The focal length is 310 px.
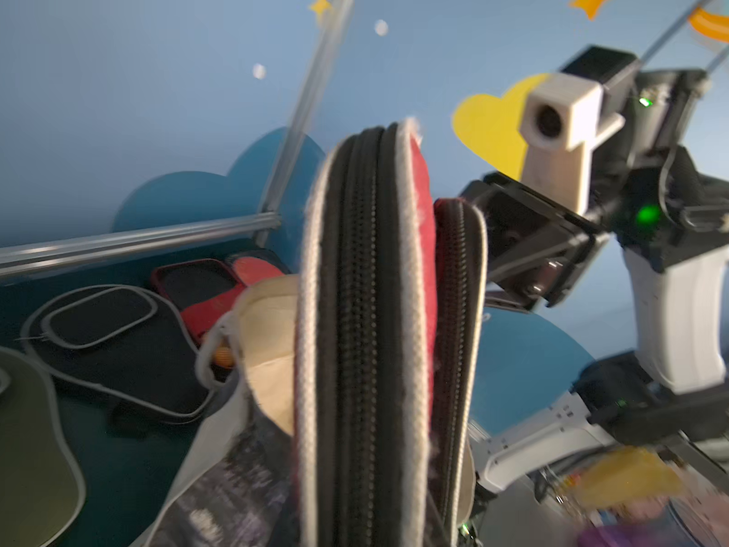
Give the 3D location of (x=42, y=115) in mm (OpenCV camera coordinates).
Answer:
(-434, -199, 402)

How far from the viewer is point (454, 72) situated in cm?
63.6

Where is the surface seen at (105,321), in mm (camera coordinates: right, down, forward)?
(-398, 69, 445)

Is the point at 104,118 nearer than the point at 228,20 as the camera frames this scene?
Yes

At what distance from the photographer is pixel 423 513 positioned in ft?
0.20

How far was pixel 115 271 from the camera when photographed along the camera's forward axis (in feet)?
1.80

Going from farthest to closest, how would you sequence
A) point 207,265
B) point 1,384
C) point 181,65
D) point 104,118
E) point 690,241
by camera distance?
point 207,265
point 181,65
point 104,118
point 1,384
point 690,241

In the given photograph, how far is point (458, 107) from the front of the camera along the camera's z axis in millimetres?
649

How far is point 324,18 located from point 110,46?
445mm

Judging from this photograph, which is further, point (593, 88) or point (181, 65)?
point (181, 65)

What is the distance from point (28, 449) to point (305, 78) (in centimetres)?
80.9

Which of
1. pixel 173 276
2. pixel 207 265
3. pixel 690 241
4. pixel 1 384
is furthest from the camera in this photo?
pixel 207 265

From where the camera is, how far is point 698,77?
22.0 cm

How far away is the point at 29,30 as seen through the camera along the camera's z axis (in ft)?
1.16

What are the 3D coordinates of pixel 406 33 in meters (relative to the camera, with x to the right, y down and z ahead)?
(0.083, -0.453, 0.651)

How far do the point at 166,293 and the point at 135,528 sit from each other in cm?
34.2

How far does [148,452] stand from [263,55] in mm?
691

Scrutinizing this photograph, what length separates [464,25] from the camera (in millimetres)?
610

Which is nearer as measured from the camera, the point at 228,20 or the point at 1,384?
the point at 1,384

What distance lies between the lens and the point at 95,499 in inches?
12.82

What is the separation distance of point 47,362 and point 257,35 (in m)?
0.62

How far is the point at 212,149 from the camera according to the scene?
2.162 ft

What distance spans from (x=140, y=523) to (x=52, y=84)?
0.53 metres
